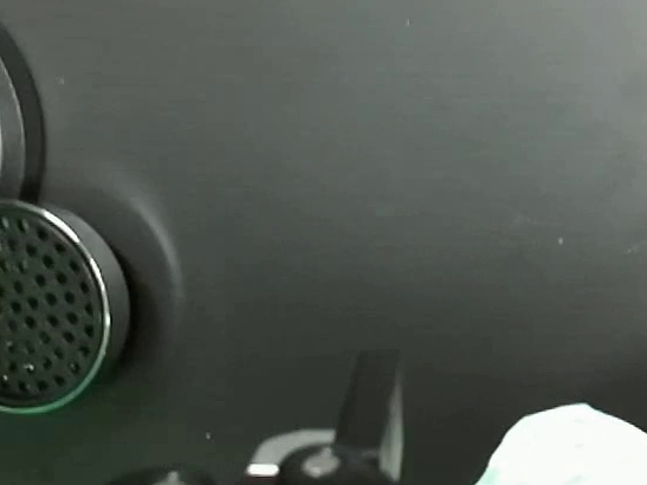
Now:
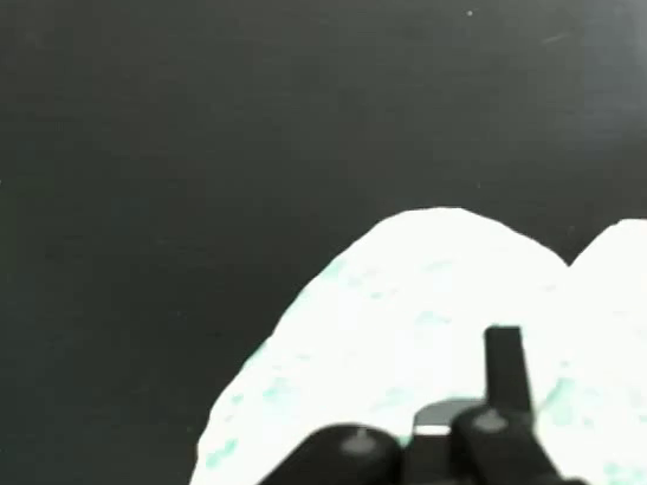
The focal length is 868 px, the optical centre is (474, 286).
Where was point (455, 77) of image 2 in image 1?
[558, 293]
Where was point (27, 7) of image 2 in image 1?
[214, 299]
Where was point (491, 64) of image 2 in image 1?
[585, 278]
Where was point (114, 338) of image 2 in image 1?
out of view
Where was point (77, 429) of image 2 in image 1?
out of view
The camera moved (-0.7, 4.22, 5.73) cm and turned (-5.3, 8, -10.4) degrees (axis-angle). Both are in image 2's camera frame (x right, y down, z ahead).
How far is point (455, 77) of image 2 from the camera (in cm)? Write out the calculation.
Same point in image 1: (558, 293)
Lens distortion: small
Corrected for the turn = (558, 293) rotated by (5.3, -8, 10.4) degrees = (442, 217)
Shift in y = 217 - 77 = 140 px
Pixels from centre = 217 - 286 = -69 px
Depth = (focal length * move down - pixels from centre * move ahead) / shift = (868 * 4.22 - (-69) * 5.73) / 140 = (3662.96 - (-395.37)) / 140 = 4058.33 / 140 = 29.0 cm
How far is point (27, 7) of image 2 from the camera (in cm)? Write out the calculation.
Same point in image 1: (214, 299)
Lens distortion: small
Corrected for the turn = (214, 299) rotated by (5.3, -8, 10.4) degrees = (84, 156)
Shift in y = 156 - 7 = 149 px
Pixels from centre = 156 - 286 = -130 px
Depth = (focal length * move down - pixels from centre * move ahead) / shift = (868 * 4.22 - (-130) * 5.73) / 149 = (3662.96 - (-744.9)) / 149 = 4407.86 / 149 = 29.6 cm
